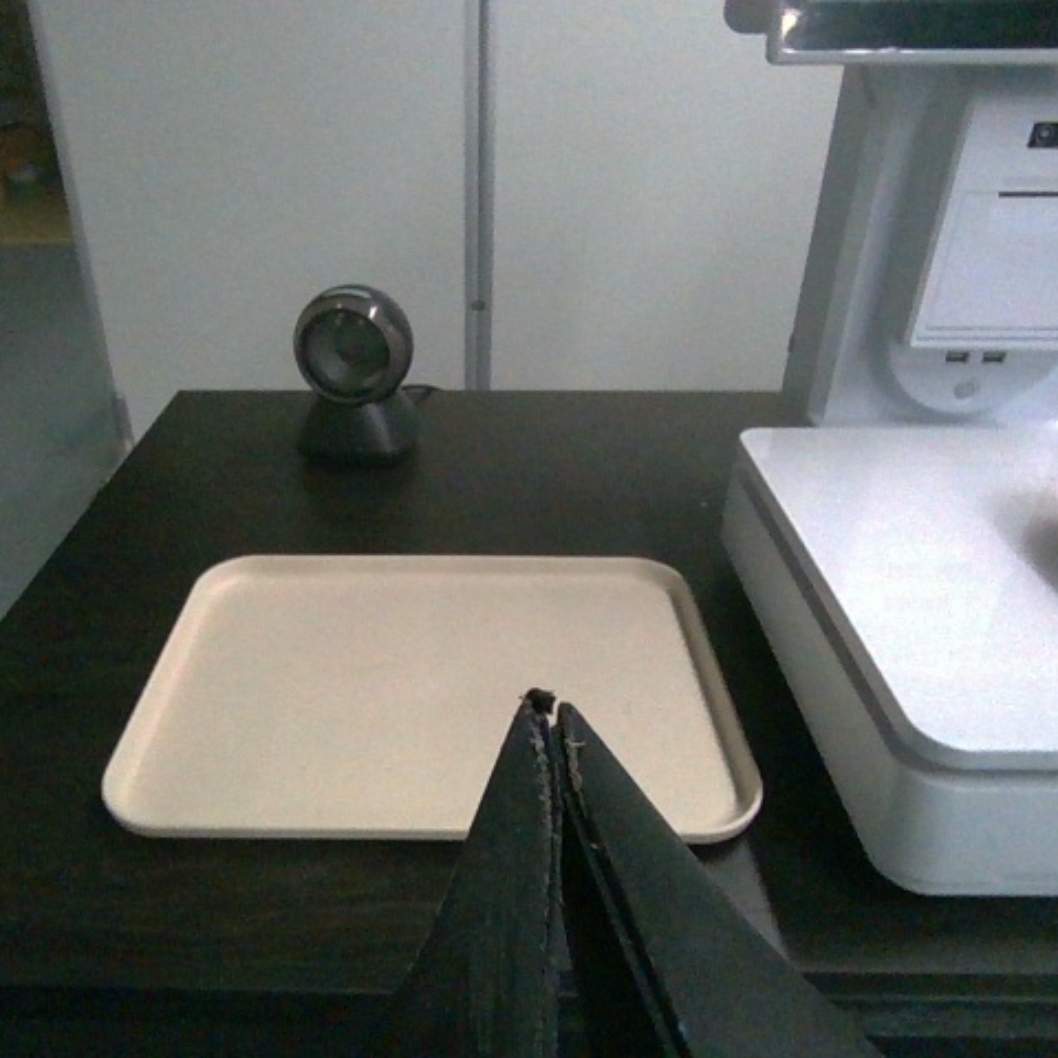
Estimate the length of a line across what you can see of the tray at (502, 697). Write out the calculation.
Physical size ≈ 29.7 cm
Edge pixels: (142, 695), (729, 699)
Apparent size = √((729 − 142)² + (699 − 695)²) = 587 px
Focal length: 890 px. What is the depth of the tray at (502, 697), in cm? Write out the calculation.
Distance = focal length × physical size / apparent size = 890 × 29.7 / 587 = 45.0 cm
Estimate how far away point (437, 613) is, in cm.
52.9
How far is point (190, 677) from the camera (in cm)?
47.8
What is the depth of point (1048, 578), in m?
0.403
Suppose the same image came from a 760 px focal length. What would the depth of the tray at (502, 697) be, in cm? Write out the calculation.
Distance = focal length × physical size / apparent size = 760 × 29.7 / 587 = 38.5 cm
